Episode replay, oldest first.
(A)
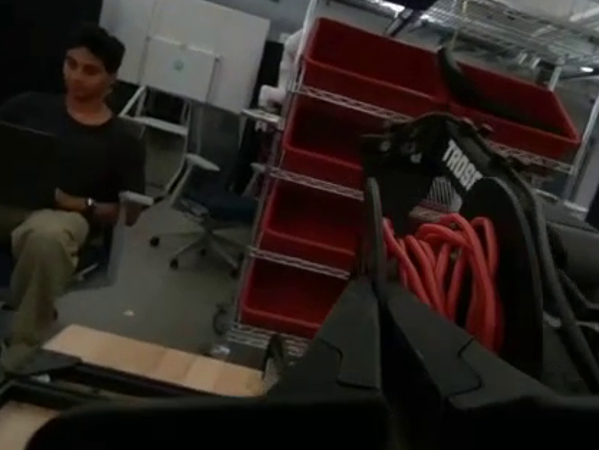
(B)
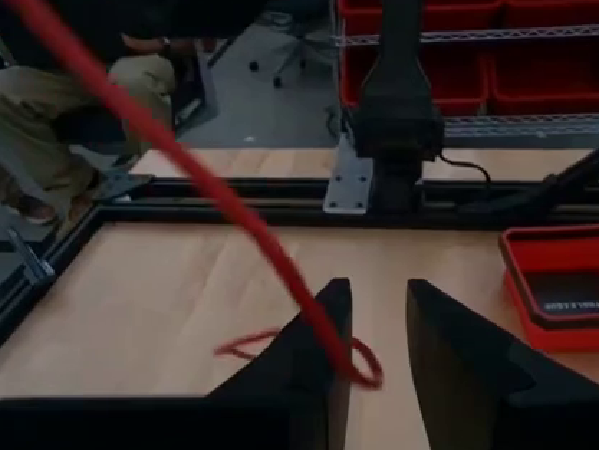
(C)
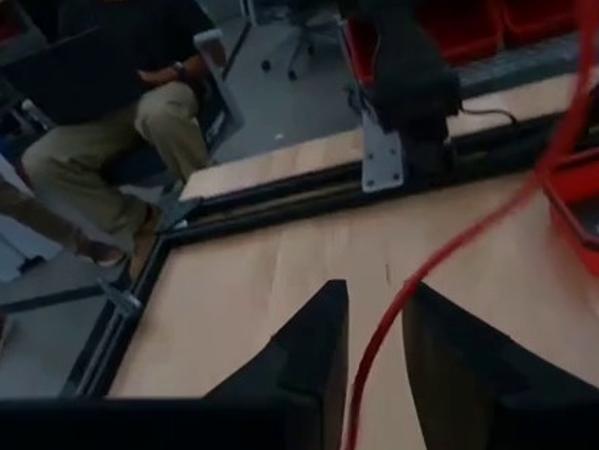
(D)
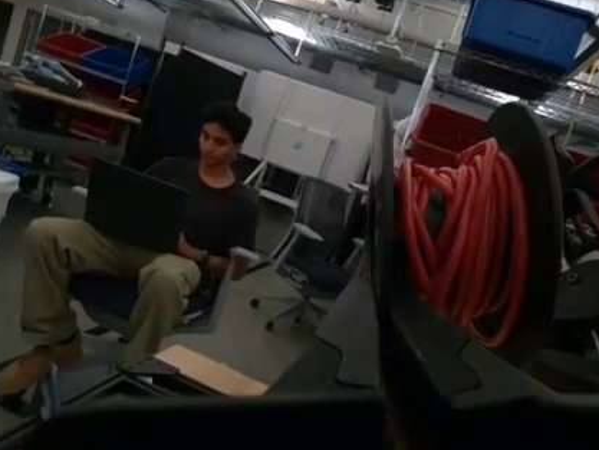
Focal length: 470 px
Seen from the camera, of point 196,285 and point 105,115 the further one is point 105,115.
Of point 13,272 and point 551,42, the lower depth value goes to point 551,42.
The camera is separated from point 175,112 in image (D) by 404 cm.
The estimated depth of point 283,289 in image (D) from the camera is 369 cm.
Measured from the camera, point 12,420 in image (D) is 161 cm away.
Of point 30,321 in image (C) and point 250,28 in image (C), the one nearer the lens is point 30,321 in image (C).
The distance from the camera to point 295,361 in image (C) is 7 cm.
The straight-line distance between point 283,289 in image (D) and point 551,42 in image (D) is 260 cm.
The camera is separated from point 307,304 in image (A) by 191 cm.
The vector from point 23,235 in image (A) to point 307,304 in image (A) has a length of 102 cm.
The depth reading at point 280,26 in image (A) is 469 cm.
